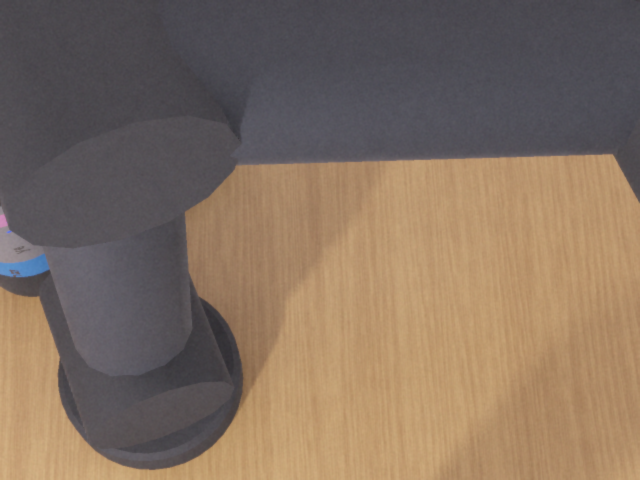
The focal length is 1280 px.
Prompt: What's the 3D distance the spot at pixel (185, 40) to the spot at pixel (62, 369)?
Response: 0.410 m.

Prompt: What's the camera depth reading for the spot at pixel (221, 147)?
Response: 0.469 m.

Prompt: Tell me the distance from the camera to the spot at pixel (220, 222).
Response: 0.892 m.

